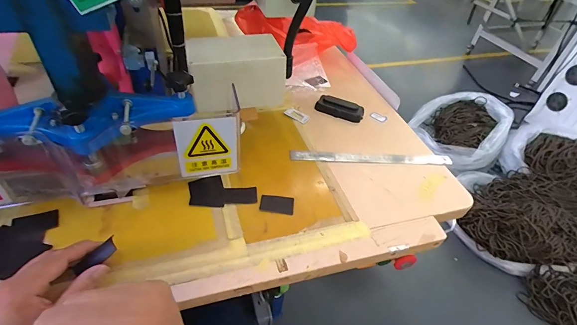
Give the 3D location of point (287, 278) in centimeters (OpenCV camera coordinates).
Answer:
(-0.2, 16.2, 44.8)

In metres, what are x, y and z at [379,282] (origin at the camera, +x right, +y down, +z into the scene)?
(0.395, 0.520, 1.385)

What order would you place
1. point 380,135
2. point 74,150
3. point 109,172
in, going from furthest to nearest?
1. point 380,135
2. point 109,172
3. point 74,150

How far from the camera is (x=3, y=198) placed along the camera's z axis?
1.295 feet

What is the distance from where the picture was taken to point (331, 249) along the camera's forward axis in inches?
18.74

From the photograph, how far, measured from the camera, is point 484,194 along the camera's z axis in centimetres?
165.5

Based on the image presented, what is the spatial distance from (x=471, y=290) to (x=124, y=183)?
56.02 inches

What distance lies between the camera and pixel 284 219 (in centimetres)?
50.6

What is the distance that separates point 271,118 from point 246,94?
0.186 m

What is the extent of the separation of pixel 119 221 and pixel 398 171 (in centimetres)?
48.6

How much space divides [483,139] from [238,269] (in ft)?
5.895

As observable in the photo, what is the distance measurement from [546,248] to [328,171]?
123.3 centimetres

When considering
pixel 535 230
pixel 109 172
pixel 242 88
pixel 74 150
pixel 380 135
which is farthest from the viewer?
pixel 535 230

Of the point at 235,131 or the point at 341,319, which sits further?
the point at 341,319

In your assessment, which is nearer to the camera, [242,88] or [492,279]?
[242,88]

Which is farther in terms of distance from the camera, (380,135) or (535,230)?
(535,230)

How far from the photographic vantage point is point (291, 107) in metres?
0.721

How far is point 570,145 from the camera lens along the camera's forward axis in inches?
65.94

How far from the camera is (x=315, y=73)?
861 millimetres

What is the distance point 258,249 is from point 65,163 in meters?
0.291

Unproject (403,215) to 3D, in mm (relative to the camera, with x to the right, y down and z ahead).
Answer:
(195, 89, 544)

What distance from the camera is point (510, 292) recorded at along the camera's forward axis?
131.0 centimetres

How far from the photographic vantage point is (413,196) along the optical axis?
576mm
